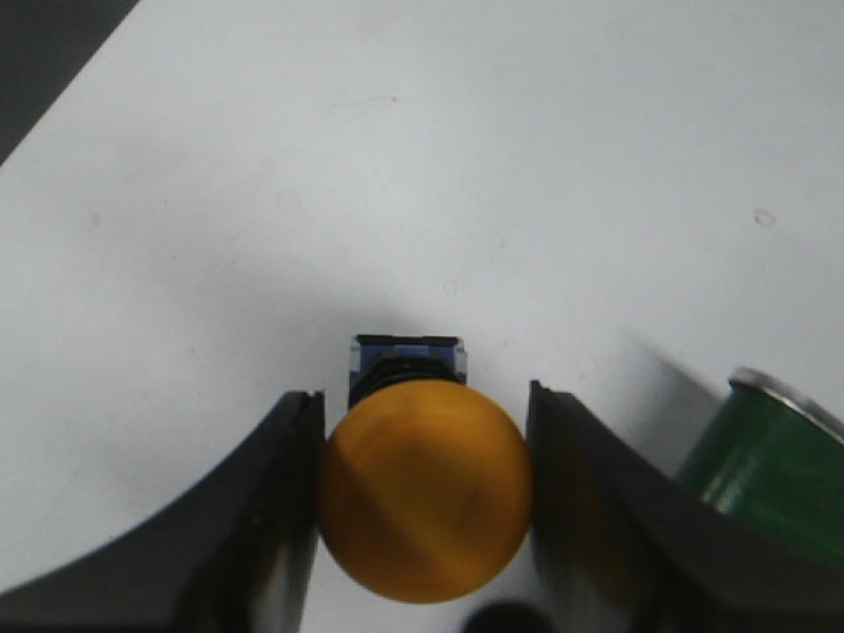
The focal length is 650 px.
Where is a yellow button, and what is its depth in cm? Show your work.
Pixel: (426, 491)
Opposite edges: (425, 379), (425, 603)
Size in the image = 603 - 379 = 224 px
Physical size ≈ 3.7 cm
Distance = focal length · physical size / size in the image = 650 · 3.7 / 224 = 10.7 cm
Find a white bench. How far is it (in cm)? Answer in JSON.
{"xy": [437, 157], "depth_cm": 23.9}
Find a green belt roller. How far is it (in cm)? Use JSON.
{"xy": [770, 462], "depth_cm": 17.6}
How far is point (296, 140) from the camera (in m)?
0.233
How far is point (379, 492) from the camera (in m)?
0.106
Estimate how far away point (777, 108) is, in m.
0.254
